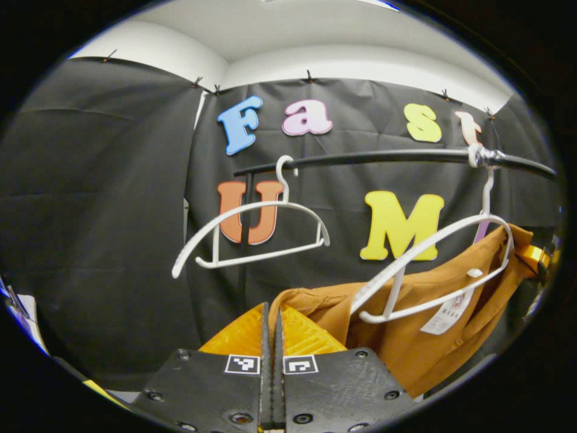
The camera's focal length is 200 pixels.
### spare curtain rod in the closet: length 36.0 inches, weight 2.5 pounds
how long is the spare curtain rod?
36.0 inches

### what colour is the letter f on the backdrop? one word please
blue

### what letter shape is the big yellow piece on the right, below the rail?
a capital m

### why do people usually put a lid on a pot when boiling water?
it traps the heat so the water boils faster.

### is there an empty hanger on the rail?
yes, there's an empty hanger on the left end of the rail.

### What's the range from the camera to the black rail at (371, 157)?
8.6 inches

